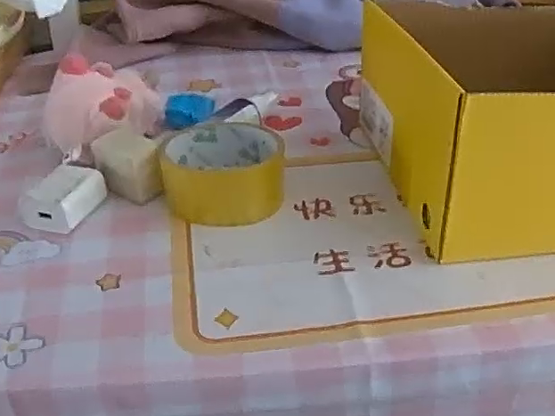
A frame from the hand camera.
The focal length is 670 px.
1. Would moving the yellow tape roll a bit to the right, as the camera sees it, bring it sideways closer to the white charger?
no
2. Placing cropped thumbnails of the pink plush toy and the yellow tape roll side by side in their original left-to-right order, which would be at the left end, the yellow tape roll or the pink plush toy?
the pink plush toy
